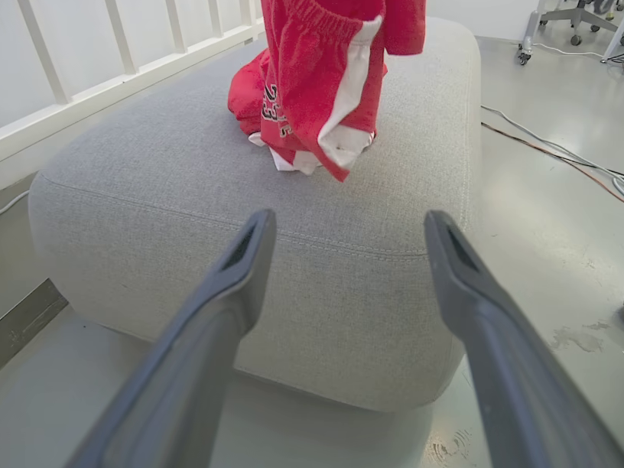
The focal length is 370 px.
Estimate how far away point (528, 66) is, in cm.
200.3
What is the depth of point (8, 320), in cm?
54.1
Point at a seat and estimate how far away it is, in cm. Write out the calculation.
Location: (192, 167)
Endpoints: (28, 215), (476, 215)
Size in pixels = 476 - 28 = 448 px
Physical size ≈ 50.9 cm
Depth = focal length * physical size / size in pixels = 370 * 50.9 / 448 = 42.0 cm
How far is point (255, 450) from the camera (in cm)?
47.7
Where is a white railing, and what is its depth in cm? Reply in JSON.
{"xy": [1, 144], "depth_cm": 60.8}
